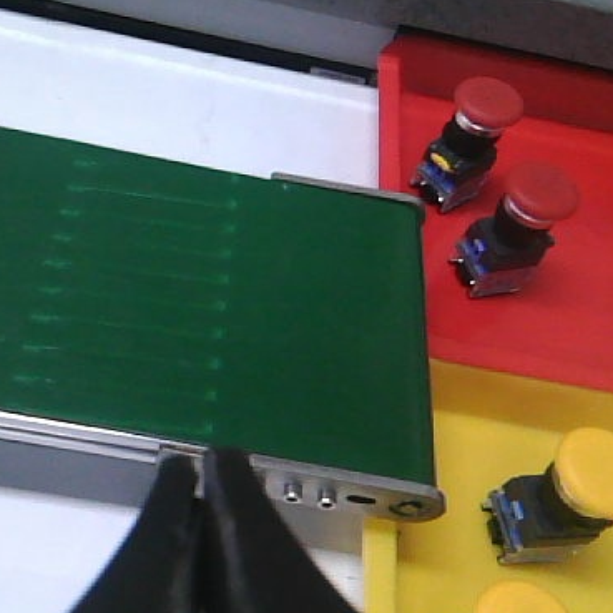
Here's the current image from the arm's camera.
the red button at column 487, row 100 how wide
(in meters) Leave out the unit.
0.036
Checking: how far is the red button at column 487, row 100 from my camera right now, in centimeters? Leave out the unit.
44.5
